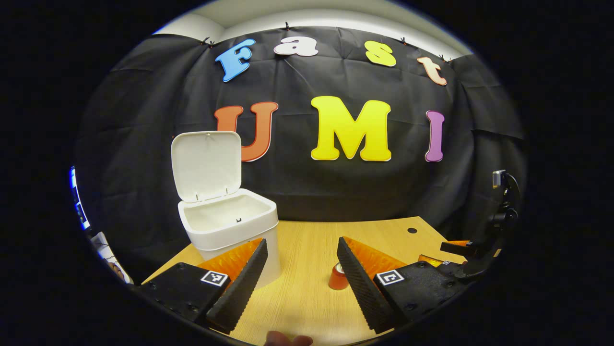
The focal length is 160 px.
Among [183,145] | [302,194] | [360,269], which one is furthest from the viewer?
[302,194]

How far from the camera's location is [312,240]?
1.847ft

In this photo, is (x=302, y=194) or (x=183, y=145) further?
(x=302, y=194)

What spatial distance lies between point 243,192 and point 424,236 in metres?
0.765

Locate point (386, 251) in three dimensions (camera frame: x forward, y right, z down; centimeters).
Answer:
(46.7, 31.0, 31.9)

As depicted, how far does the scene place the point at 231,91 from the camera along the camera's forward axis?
567 millimetres

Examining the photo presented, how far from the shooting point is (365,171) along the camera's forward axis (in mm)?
607

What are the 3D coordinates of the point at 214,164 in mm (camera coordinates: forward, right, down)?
(339, -232, -39)

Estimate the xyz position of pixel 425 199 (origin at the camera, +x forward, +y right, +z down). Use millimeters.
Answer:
(634, 638, 134)

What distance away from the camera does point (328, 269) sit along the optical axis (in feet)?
1.328

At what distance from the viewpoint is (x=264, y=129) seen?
1.940 feet

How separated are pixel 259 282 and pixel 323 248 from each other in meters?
0.287

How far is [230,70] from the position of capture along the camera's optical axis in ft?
1.747

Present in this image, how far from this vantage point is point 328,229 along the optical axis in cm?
64.4

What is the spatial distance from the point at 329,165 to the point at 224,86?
0.685 metres

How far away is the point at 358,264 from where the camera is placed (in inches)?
3.50

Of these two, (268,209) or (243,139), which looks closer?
(268,209)

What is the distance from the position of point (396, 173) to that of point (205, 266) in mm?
707

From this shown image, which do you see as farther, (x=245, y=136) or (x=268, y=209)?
(x=245, y=136)

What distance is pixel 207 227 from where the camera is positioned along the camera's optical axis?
33.4 centimetres

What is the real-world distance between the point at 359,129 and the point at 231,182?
0.513m

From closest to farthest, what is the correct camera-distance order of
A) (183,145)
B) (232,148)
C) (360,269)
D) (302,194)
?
(360,269), (183,145), (232,148), (302,194)

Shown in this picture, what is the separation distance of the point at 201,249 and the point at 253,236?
106mm
